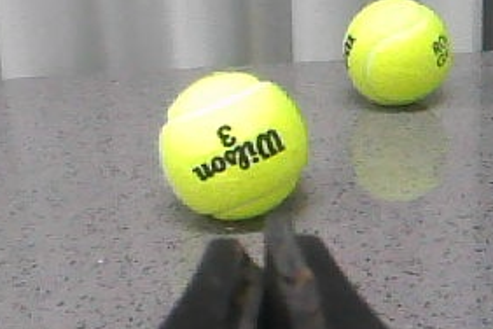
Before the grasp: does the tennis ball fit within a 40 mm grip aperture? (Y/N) N
